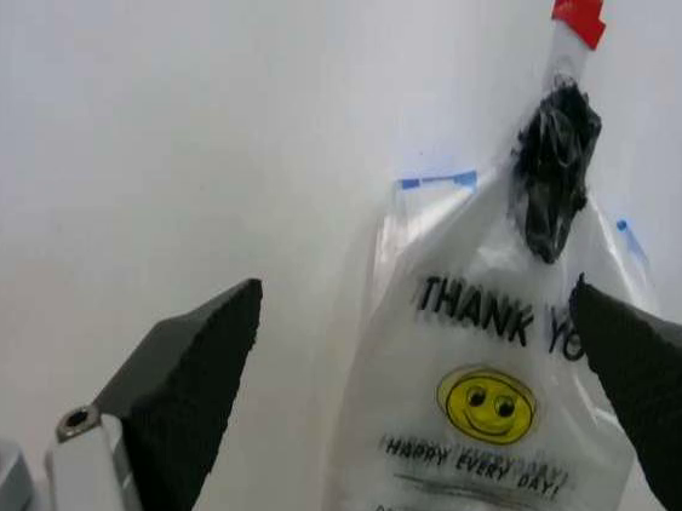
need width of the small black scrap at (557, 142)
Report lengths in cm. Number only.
7.0

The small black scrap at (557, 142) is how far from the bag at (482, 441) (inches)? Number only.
10.1

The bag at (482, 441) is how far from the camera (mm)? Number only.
458

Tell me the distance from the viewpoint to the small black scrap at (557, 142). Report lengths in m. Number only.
0.374

